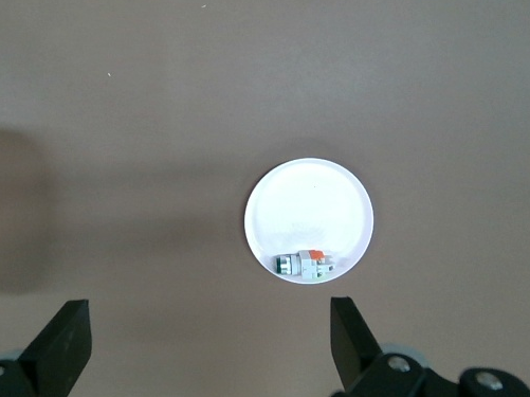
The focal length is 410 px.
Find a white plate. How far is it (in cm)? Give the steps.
Location: (309, 203)
Edges: (244, 220), (372, 220)
Apparent size = 372 - 244 = 128 px
Actual size ≈ 18.5 cm
Depth = focal length * actual size / apparent size = 410 * 18.5 / 128 = 59.3 cm
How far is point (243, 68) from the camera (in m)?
0.58
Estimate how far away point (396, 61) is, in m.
0.58
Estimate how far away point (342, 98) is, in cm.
58.6
